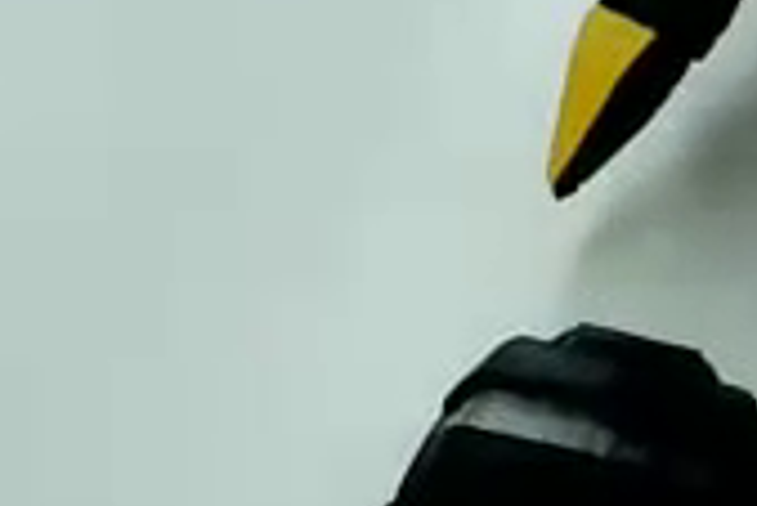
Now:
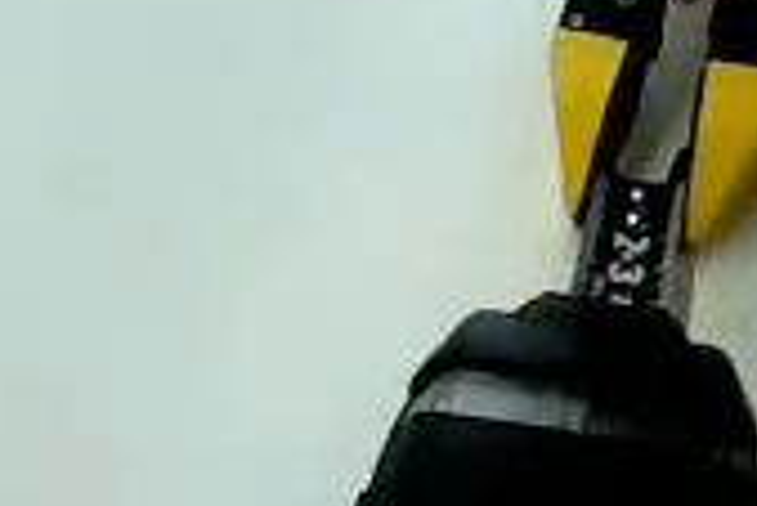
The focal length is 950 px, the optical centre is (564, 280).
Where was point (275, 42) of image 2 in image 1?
[342, 73]
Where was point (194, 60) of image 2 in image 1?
[263, 83]
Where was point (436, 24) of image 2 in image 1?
[499, 68]
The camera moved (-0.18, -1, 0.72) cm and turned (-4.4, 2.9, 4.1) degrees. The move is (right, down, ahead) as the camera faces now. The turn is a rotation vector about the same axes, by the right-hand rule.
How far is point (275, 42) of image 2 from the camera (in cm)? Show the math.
In image 1: (342, 73)
Lens distortion: too large to triangulate
Depth: about 30.0 cm
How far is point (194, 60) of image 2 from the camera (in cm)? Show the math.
In image 1: (263, 83)
Lens distortion: too large to triangulate
Depth: about 29.1 cm
